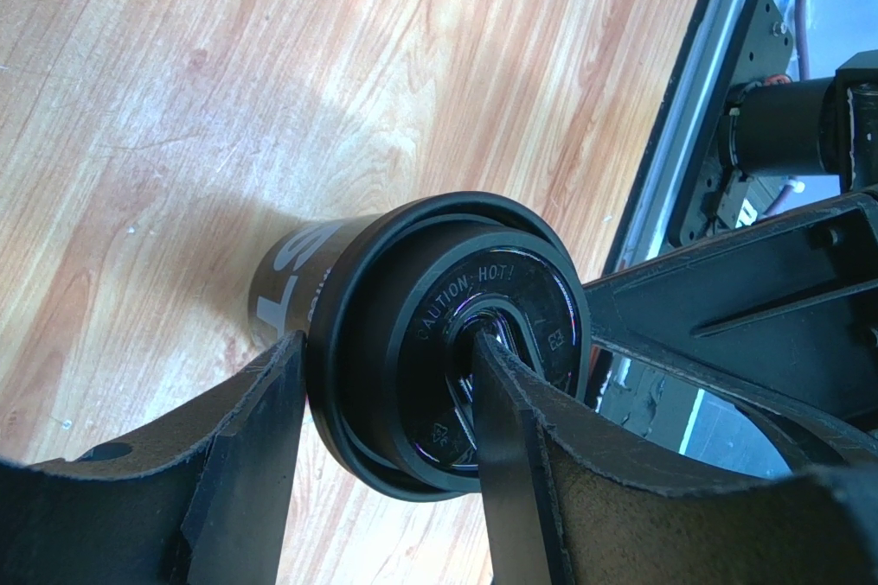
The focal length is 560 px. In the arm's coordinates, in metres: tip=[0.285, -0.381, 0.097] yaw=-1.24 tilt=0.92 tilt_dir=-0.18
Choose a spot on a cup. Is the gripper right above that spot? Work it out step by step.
Cup: pixel (419, 313)
Going straight down, the gripper lands at: (386, 350)
Error right in the picture ≈ -0.003 m
Error up in the picture ≈ 0.013 m
Picture right, in the arm's axes = (cos(yaw), sin(yaw)) = (cos(-1.24), sin(-1.24)) = (0.325, -0.946)
Picture up, in the arm's axes = (-sin(yaw), cos(yaw)) = (0.946, 0.325)
Move = error right * picture right + error up * picture up = -0.003 * (0.325, -0.946) + 0.013 * (0.946, 0.325) = (0.011, 0.007) m
Target = tip + move = (0.285, -0.381) + (0.011, 0.007) = (0.296, -0.374) m
Length of the move = sqrt(0.011^2 + 0.007^2) = 0.013 m
Lined up (within 0.02 m)? 0.013 < 0.02, so yes
